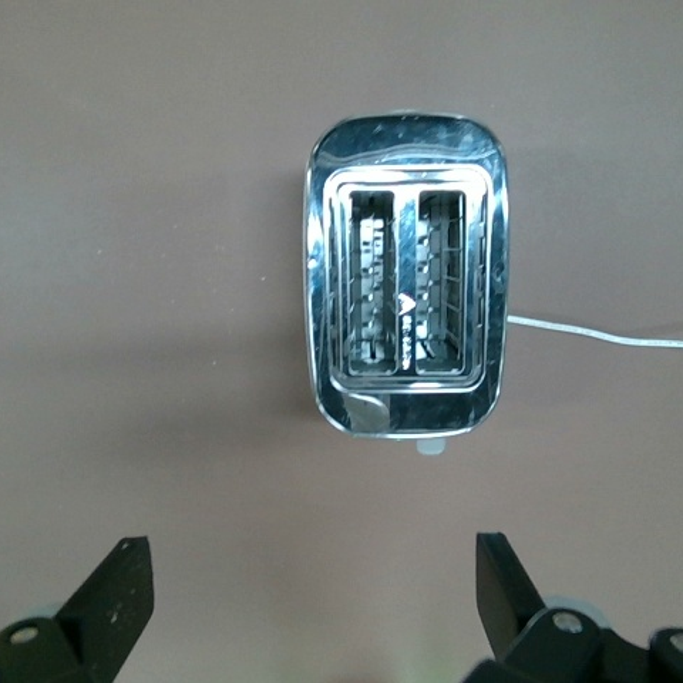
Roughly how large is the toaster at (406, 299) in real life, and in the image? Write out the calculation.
Physical size: about 24.4 cm
Endpoints: (406, 114), (406, 438)
Apparent size = 438 - 114 = 324 px
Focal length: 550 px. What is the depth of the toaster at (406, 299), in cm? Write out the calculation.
Depth = focal length * physical size / apparent size = 550 * 24.4 / 324 = 41.4 cm
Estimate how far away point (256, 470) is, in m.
0.632
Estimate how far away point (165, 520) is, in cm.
64.5
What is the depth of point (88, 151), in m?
0.582
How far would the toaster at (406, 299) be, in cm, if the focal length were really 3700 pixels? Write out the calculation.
Depth = focal length * physical size / apparent size = 3700 * 24.4 / 324 = 278.6 cm
